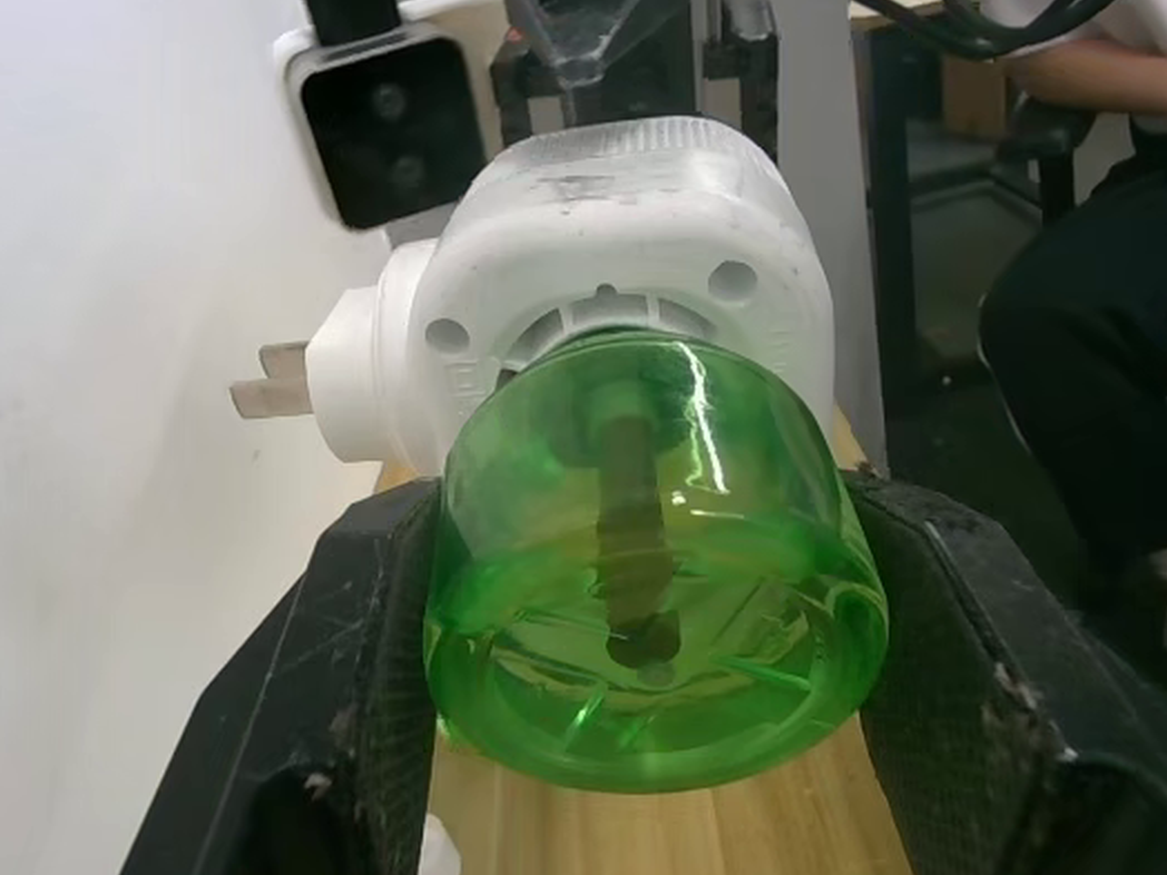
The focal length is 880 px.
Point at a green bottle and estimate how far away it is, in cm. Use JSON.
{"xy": [658, 611], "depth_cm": 7.6}
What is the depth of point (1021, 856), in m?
0.060
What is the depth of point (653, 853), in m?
0.290
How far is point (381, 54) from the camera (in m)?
0.194
